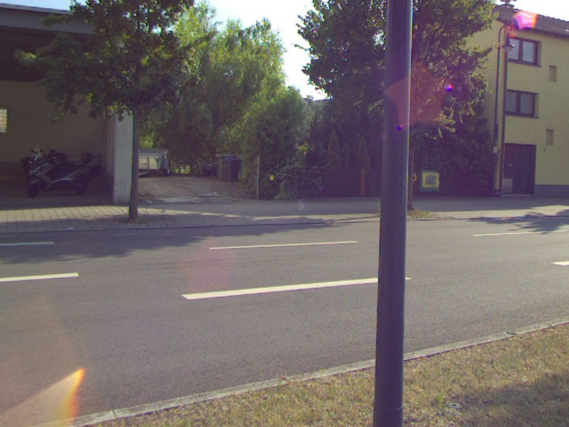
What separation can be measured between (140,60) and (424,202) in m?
10.2

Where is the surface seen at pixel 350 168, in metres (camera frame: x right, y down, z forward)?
(2.43, -1.58, 21.78)

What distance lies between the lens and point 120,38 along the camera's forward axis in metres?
14.6

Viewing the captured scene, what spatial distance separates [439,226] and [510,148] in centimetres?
1367

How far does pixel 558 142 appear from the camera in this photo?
26.2 meters

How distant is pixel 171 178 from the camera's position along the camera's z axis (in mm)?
23222

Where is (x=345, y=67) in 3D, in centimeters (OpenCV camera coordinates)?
(170, -389, 1630)

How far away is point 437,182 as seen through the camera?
23.9m

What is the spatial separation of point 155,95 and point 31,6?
5.50 meters

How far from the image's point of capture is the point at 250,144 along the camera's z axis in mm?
23322

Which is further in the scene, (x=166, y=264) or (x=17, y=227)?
(x=17, y=227)

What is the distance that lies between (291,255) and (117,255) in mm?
2595

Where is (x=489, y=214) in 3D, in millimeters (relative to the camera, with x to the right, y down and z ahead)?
(6014, 45, 17057)

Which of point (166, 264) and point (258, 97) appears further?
point (258, 97)

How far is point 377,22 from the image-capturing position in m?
2.70

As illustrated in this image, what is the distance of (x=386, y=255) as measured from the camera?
374 inches

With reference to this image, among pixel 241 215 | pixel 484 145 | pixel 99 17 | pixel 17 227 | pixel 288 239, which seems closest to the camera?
pixel 288 239

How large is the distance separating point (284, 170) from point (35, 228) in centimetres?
943

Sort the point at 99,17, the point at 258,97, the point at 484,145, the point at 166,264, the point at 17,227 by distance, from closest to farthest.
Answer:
the point at 166,264 → the point at 17,227 → the point at 99,17 → the point at 484,145 → the point at 258,97

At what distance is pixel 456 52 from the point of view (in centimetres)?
1776

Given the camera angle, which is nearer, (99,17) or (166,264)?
(166,264)

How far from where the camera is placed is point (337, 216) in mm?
15645

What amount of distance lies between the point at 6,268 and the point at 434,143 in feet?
60.7
